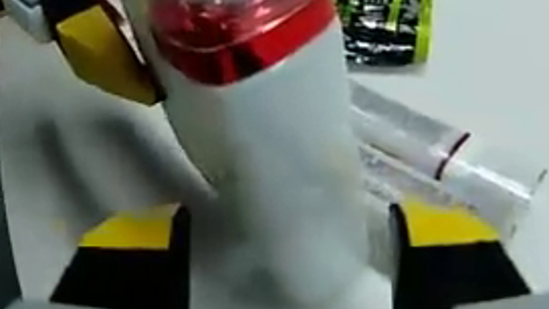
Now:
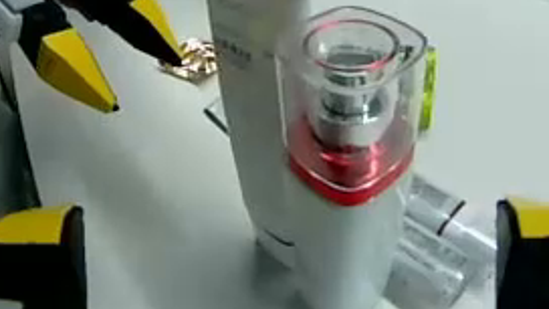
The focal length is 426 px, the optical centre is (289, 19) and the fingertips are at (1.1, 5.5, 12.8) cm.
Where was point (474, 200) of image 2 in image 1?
[480, 133]
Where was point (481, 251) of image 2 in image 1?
[496, 196]
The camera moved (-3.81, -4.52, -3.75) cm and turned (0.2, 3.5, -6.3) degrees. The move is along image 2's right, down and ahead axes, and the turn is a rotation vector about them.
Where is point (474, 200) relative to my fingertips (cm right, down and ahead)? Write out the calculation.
Same point in image 1: (480, 133)
Lens distortion: too large to triangulate
Estimated depth ≈ 24.1 cm
Right of the camera ≈ 12.1 cm
Down from the camera ≈ 11.9 cm
Offset = (right, down, depth) - fingertips = (12.1, 11.9, 24.1) - (1.1, 5.5, 12.8) = (11.0, 6.4, 11.3) cm
Is that point where the fingertips would close? no
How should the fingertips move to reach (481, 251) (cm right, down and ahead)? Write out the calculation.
Same point in image 1: (496, 196)
Lens distortion: too large to triangulate
Estimated depth ≈ 18.7 cm
Right of the camera ≈ 10.3 cm
Down from the camera ≈ 12.5 cm
Offset = (right, down, depth) - fingertips = (10.3, 12.5, 18.7) - (1.1, 5.5, 12.8) = (9.2, 7.0, 5.9) cm
Is that point where the fingertips would close? no
